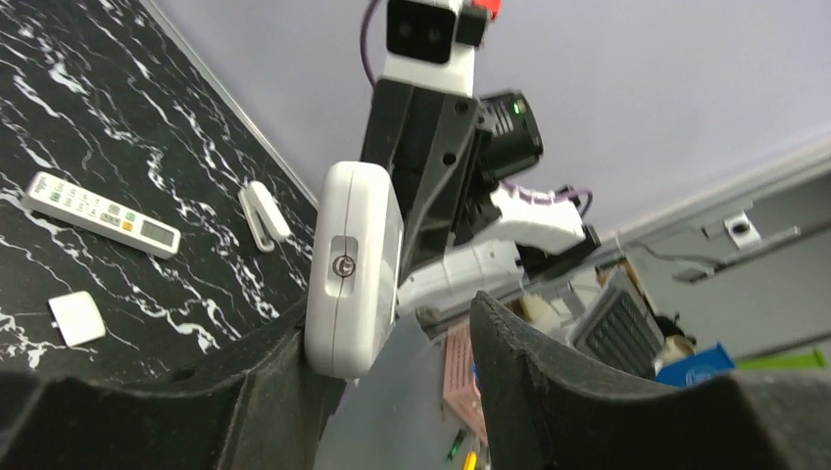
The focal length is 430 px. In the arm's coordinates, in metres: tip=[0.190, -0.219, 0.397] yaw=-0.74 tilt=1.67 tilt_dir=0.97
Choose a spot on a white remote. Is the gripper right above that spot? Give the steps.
White remote: pixel (56, 198)
Spot straight below the gripper: below the image
Offset right in the image ≈ -0.103 m
Offset up in the image ≈ 0.243 m
Image right, in the arm's axes = (cos(yaw), sin(yaw)) = (cos(-0.74), sin(-0.74)) = (0.738, -0.674)
Image up, in the arm's axes = (-sin(yaw), cos(yaw)) = (0.674, 0.738)
Move = offset right × image right + offset up × image up = -0.103 × (0.738, -0.674) + 0.243 × (0.674, 0.738) = (0.088, 0.249) m
Goal = tip + move = (0.190, -0.219) + (0.088, 0.249) = (0.278, 0.030) m
Length of the move = √(0.088² + 0.249²) = 0.264 m
Lined up (within 0.02 m)? 0.264 ≥ 0.02, so no
